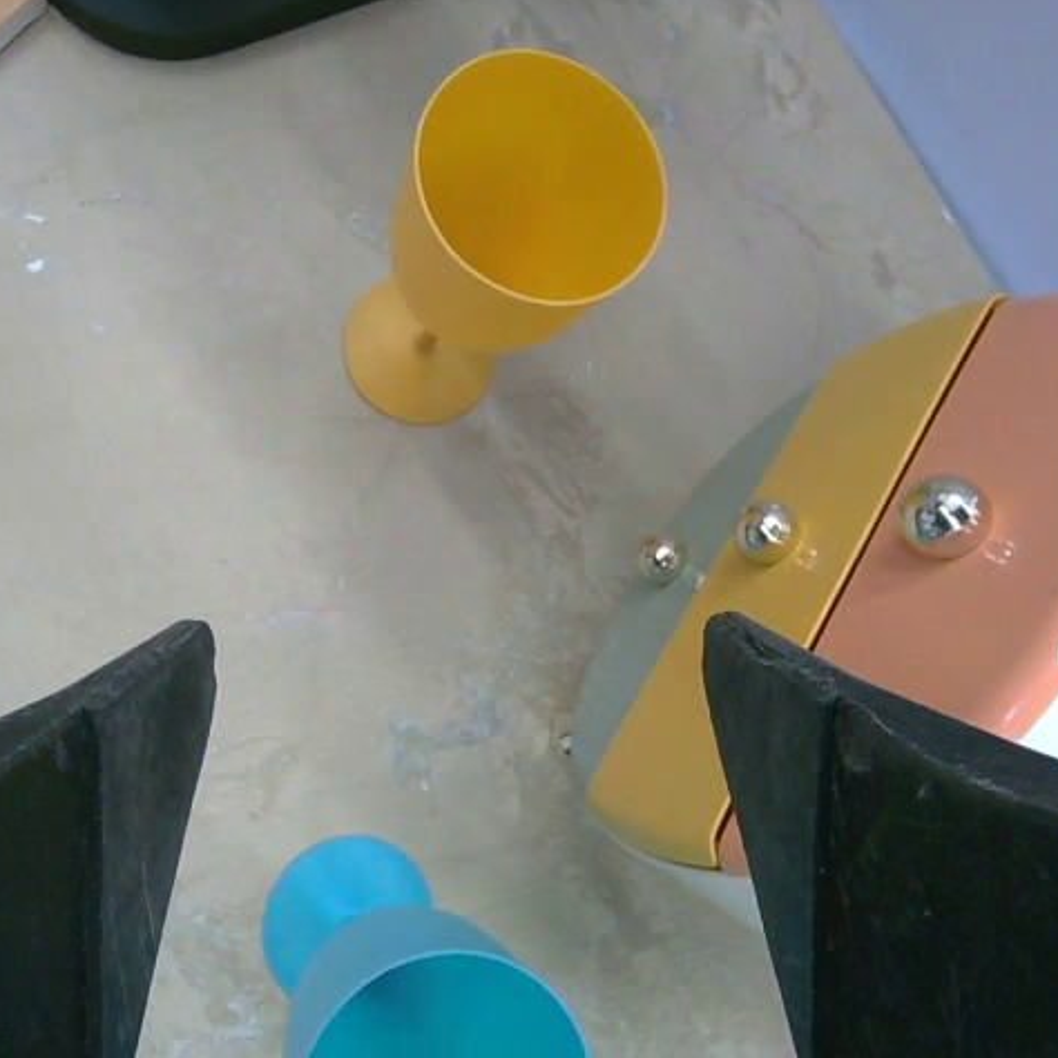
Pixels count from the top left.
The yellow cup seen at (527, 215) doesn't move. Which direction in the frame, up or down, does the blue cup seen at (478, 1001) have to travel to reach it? Up
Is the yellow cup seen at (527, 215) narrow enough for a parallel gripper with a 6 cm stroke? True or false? False
